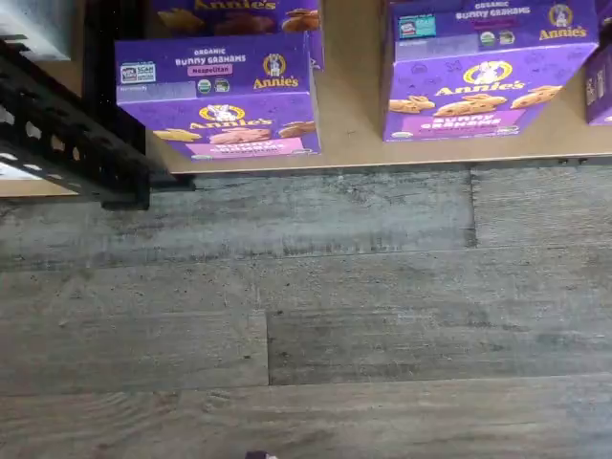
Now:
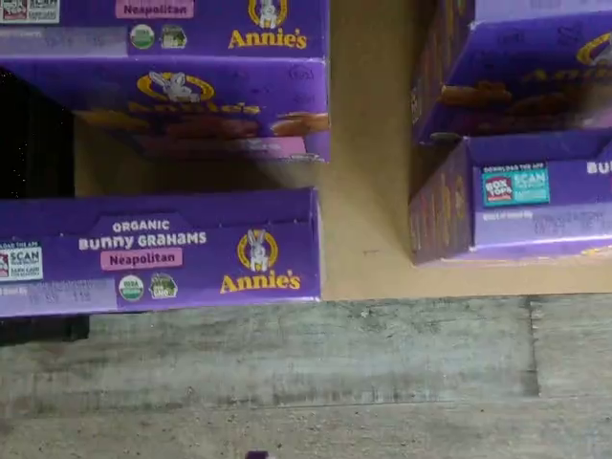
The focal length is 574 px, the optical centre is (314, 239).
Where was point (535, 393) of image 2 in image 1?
[474, 244]
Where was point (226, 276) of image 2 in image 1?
[257, 79]
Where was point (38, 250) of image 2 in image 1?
[154, 65]
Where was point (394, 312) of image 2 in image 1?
[371, 189]
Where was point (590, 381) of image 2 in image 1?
[514, 235]
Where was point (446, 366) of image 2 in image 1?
[409, 227]
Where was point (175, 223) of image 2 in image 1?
[229, 50]
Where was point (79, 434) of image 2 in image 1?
[142, 278]
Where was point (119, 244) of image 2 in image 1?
[198, 62]
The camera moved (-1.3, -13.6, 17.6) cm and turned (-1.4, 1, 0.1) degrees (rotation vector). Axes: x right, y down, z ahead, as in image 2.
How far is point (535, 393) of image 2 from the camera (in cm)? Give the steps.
Match in image 1: (474, 244)
Lens distortion: small
Without the rotation = (474, 244) rotated by (1.4, -1, -0.1) degrees = (463, 230)
Shift in y = 230 − 393 = -163 px
Pixels from centre = 230 − 239 = -9 px
Depth = (focal length × move down − pixels from centre × move ahead) ÷ shift = (574 × (-13.6) − (-9) × 17.6) ÷ (-163) = (-7806.4 − (-158.4)) ÷ (-163) = -7648 ÷ (-163) = 46.9 cm
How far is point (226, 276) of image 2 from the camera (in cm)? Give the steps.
Match in image 1: (257, 79)
Lens distortion: small
Without the rotation = (257, 79) rotated by (1.4, -1, -0.1) degrees = (246, 64)
Shift in y = 64 − 276 = -212 px
Pixels from centre = 64 − 239 = -175 px
Depth = (focal length × move down − pixels from centre × move ahead) ÷ shift = (574 × (-13.6) − (-175) × 17.6) ÷ (-212) = (-7806.4 − (-3080)) ÷ (-212) = -4726.4 ÷ (-212) = 22.3 cm
